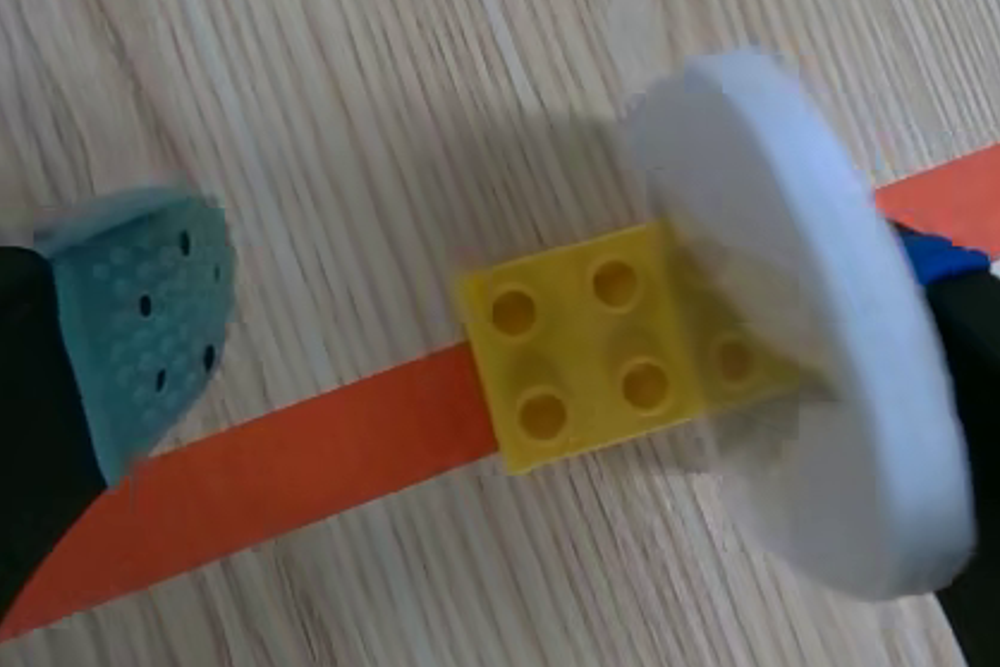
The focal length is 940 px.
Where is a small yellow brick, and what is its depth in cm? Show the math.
Pixel: (596, 343)
Opposite edges: (595, 238), (655, 432)
Size in the image = √((655 - 595)² + (432 - 238)²) = 203 px
True size ≈ 3.1 cm
Depth = focal length × true size / size in the image = 940 × 3.1 / 203 = 14.4 cm
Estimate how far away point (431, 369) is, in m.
0.164
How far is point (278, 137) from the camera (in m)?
0.167
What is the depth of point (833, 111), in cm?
17.4
